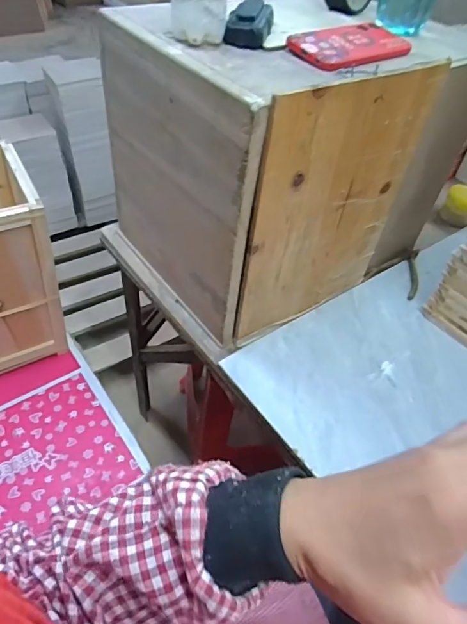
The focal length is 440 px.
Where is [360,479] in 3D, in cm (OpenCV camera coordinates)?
(6.2, 8.2, 21.5)

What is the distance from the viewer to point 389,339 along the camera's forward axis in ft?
2.362

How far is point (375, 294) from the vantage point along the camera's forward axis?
797mm

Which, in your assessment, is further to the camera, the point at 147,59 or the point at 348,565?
the point at 147,59

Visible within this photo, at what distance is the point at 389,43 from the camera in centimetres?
56.1

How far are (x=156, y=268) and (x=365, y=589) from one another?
0.630 metres

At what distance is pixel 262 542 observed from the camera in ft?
0.718

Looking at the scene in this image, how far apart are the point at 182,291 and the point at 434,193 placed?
483 mm

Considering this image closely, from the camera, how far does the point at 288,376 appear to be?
0.651 m

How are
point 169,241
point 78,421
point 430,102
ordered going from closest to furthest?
1. point 430,102
2. point 169,241
3. point 78,421

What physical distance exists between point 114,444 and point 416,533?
0.739m

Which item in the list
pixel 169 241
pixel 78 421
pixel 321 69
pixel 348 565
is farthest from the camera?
pixel 78 421

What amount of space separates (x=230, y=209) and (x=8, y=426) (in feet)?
2.091

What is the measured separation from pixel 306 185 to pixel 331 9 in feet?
1.224

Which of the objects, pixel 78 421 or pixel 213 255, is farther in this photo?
pixel 78 421

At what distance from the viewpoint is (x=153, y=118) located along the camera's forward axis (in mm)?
572

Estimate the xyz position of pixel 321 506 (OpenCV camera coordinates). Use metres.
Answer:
(0.044, 0.096, 0.218)

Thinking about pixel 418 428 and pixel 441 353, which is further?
pixel 441 353

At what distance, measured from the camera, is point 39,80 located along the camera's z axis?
154.6cm

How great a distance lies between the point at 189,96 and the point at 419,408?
0.513 metres

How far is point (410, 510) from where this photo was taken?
0.623 ft

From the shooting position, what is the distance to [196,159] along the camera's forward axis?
0.533m

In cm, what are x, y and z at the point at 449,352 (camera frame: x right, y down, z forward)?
(35.0, 6.6, 71.4)
